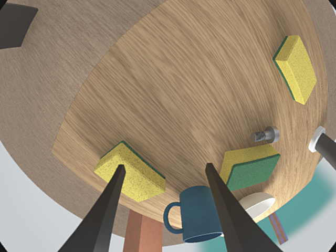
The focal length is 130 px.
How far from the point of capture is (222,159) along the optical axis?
210 millimetres

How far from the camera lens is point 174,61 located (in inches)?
5.52

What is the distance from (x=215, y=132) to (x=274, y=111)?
12.5cm

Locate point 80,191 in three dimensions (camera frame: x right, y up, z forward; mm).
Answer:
(-1586, -1176, 1706)

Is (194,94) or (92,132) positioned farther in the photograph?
(92,132)

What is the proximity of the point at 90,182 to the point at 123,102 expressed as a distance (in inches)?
8.81

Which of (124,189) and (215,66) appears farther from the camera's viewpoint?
(124,189)

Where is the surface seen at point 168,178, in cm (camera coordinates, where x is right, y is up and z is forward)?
(0.2, -10.1, 22.9)

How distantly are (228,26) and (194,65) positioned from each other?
7.6cm

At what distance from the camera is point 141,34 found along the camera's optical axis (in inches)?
4.85

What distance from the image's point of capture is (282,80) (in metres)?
0.144

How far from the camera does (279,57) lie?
11.4 centimetres

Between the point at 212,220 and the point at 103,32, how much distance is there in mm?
1265

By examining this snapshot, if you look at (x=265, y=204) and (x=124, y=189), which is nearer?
(x=124, y=189)

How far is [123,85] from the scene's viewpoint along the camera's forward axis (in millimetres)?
152

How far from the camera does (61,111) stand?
3.436 feet

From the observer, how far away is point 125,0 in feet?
2.069
